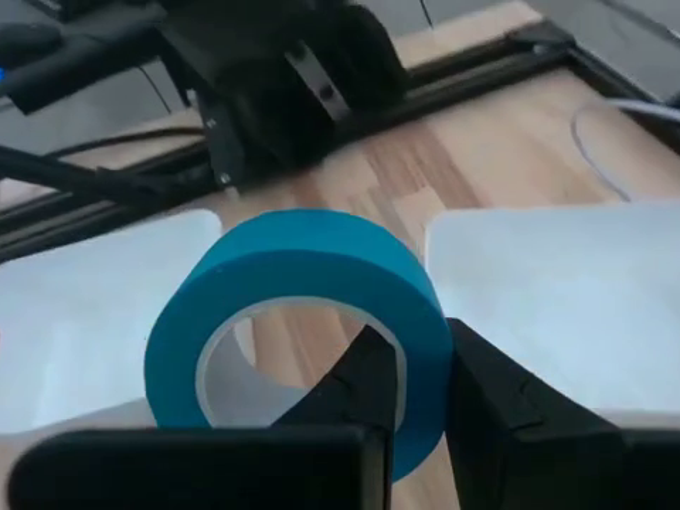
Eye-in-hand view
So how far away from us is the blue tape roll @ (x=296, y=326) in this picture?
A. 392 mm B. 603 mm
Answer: A
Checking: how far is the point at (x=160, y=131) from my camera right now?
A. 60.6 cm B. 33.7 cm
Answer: A
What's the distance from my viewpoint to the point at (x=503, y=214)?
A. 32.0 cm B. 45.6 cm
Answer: A
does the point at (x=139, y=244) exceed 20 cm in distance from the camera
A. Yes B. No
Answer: A
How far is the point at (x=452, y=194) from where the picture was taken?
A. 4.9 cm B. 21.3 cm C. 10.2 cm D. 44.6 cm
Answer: D
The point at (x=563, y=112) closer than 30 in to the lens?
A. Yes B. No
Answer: A
